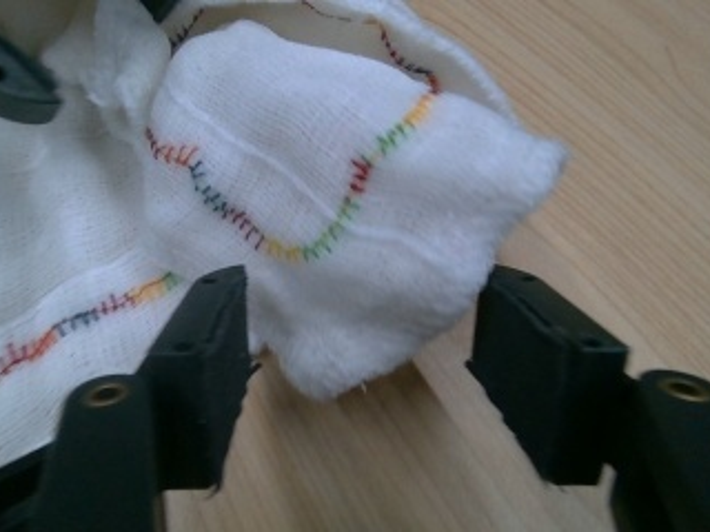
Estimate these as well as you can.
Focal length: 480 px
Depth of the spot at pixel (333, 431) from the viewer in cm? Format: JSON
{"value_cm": 11.5}

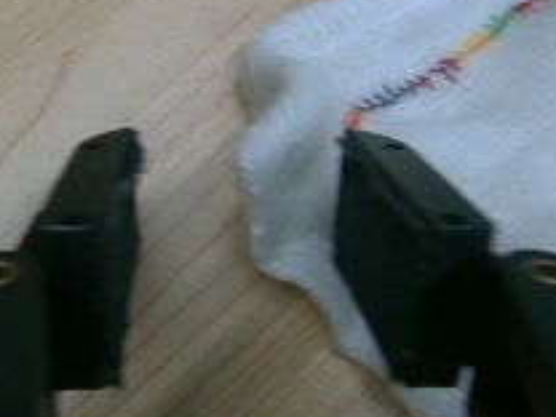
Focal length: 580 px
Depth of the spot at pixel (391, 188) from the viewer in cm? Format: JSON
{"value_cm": 8.5}

